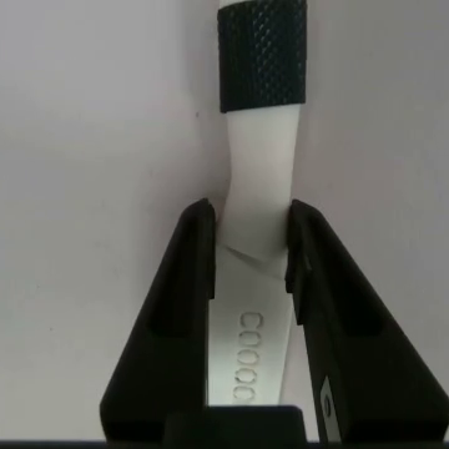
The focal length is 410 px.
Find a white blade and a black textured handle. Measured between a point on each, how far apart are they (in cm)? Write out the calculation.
White blade: at (255, 187), depth ≈ 11.5 cm
Black textured handle: at (261, 56), depth ≈ 10.0 cm
Gap in the image plane ≈ 3.1 cm
Depth gap = 11.5 - 10.0 = 1.5 cm
Total distance = √(gap in the image plane² + depth gap²) = √(3.1² + 1.5²) = 3.4 cm
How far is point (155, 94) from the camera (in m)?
0.113
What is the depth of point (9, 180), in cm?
11.8
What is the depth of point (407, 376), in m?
0.072
